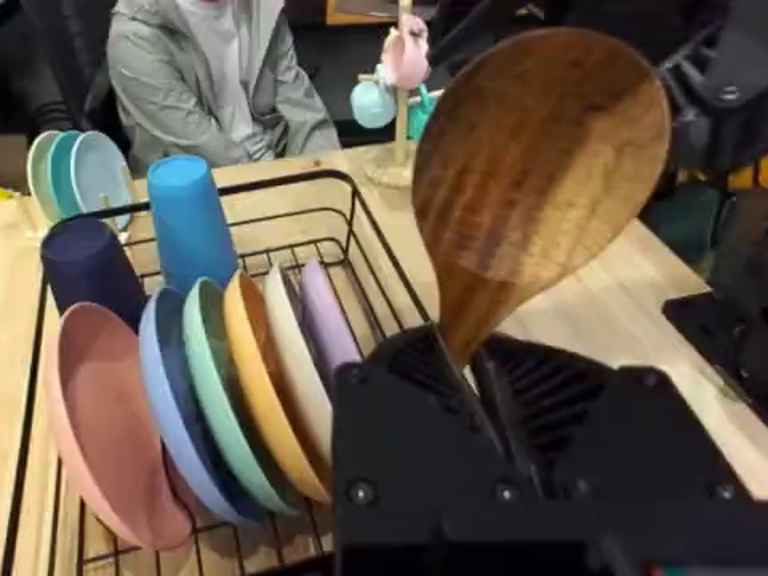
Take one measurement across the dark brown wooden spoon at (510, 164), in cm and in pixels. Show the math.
Actual size ≈ 6.4 cm
Opposite edges: (448, 90), (589, 258)
Size in pixels = √((589 - 448)² + (258 - 90)²) = 219 px
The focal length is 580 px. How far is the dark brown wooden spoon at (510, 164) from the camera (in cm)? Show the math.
Depth = focal length · actual size / size in pixels = 580 · 6.4 / 219 = 16.9 cm
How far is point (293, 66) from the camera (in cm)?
132.2
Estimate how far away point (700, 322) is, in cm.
54.0
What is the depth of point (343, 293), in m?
0.606
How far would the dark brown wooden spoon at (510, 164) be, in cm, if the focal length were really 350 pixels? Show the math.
Depth = focal length · actual size / size in pixels = 350 · 6.4 / 219 = 10.2 cm
